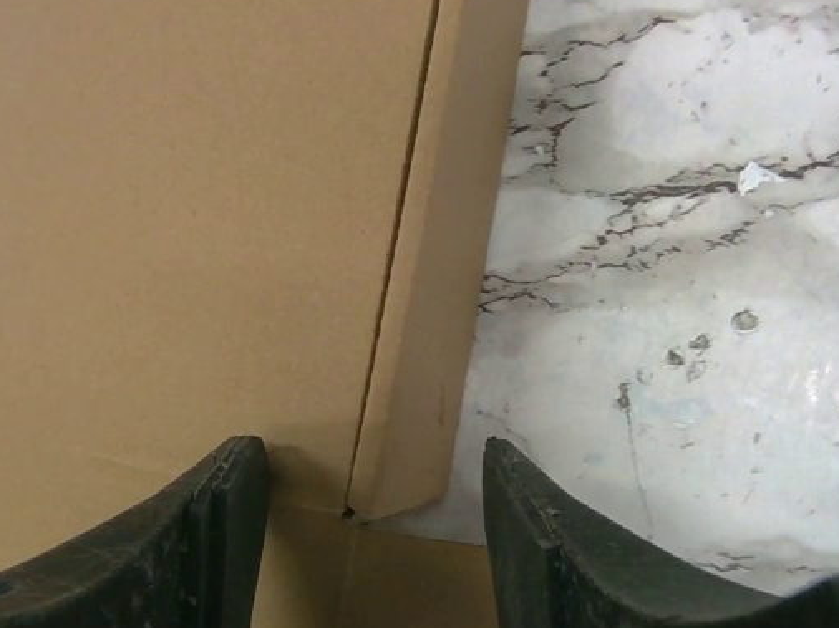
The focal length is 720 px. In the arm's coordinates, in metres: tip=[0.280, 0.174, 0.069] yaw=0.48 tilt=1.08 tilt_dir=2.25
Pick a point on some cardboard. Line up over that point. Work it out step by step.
Cardboard: pixel (93, 193)
Where the gripper would land: (373, 455)
Gap right in the picture: about -0.069 m
Gap up in the picture: about 0.064 m
Picture right, in the arm's axes = (cos(yaw), sin(yaw)) = (cos(0.48), sin(0.48)) = (0.887, 0.462)
Picture up, in the arm's axes = (-sin(yaw), cos(yaw)) = (-0.462, 0.887)
Move = gap right * picture right + gap up * picture up = -0.069 * (0.887, 0.462) + 0.064 * (-0.462, 0.887) = (-0.091, 0.025) m
Target = tip + move = (0.280, 0.174) + (-0.091, 0.025) = (0.189, 0.199) m
Length of the move = sqrt((-0.091)^2 + 0.025^2) = 0.094 m
Lined up already (within 0.02 m)? 0.094 >= 0.02, so no
